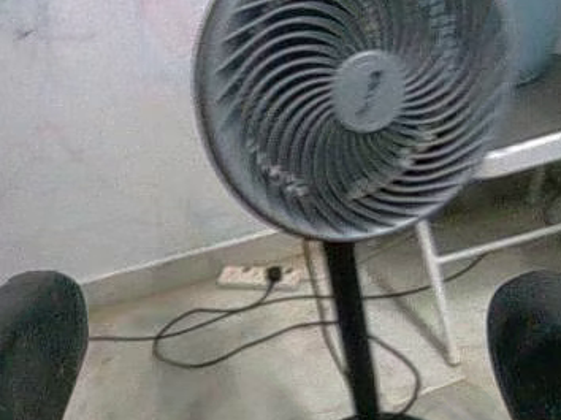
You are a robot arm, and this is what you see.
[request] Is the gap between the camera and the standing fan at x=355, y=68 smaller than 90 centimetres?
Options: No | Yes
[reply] Yes
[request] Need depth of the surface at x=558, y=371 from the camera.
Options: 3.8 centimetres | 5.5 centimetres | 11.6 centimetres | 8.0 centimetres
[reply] 8.0 centimetres
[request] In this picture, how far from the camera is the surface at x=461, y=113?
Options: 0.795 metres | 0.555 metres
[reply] 0.555 metres
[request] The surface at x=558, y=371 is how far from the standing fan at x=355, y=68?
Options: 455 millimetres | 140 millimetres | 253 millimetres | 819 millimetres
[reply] 455 millimetres
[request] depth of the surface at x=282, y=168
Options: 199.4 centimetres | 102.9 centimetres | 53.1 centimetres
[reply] 53.1 centimetres
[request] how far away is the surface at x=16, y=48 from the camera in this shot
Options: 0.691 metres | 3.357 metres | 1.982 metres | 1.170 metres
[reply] 1.170 metres
